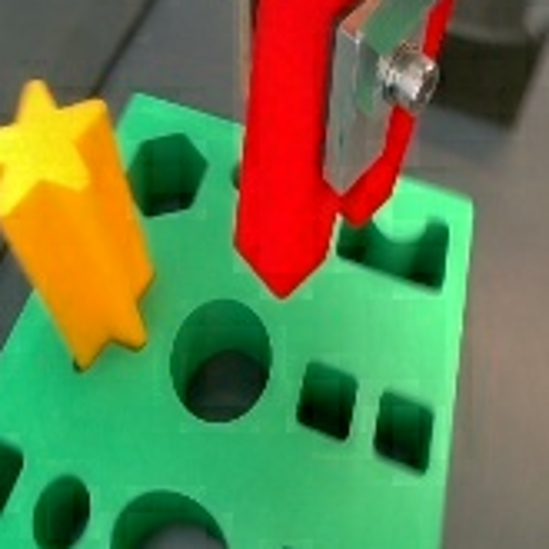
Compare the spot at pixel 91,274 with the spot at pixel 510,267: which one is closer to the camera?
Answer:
spot at pixel 91,274
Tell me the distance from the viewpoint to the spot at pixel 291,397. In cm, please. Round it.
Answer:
27
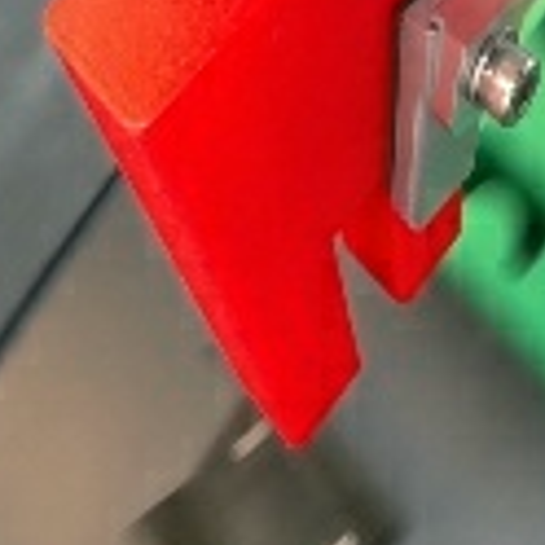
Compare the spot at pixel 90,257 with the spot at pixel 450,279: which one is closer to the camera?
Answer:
spot at pixel 450,279
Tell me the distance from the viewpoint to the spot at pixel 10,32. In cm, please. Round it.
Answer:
49
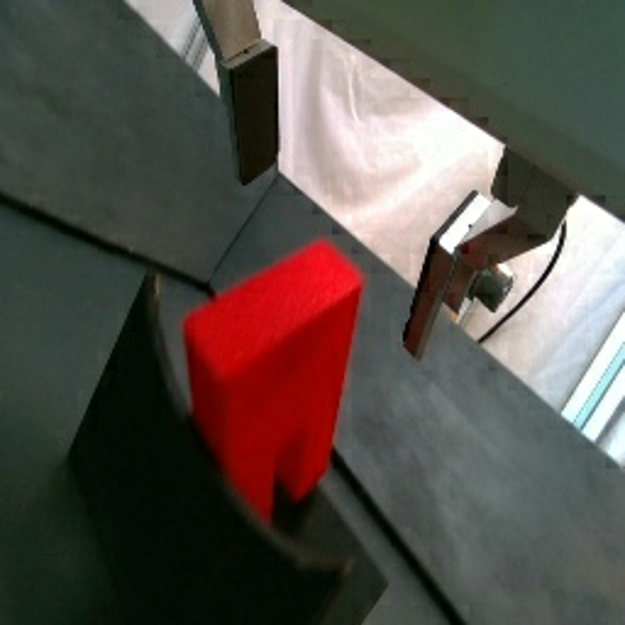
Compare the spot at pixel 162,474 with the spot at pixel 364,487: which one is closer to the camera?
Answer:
spot at pixel 162,474
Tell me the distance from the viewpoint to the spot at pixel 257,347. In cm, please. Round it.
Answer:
12
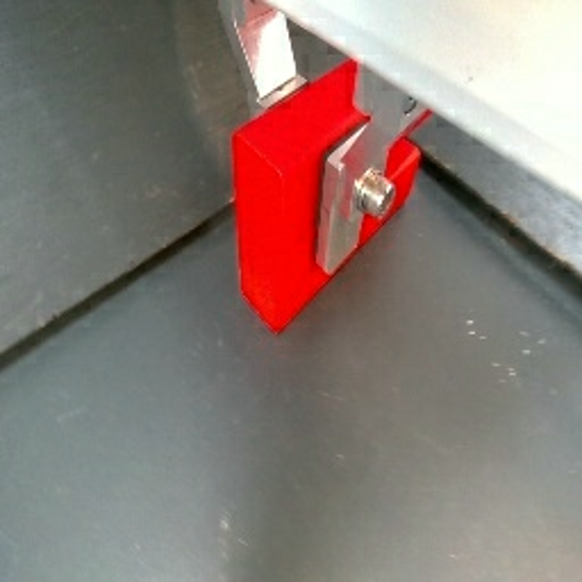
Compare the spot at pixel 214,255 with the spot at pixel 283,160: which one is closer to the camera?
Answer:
spot at pixel 283,160
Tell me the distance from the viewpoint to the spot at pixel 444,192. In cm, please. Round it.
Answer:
20
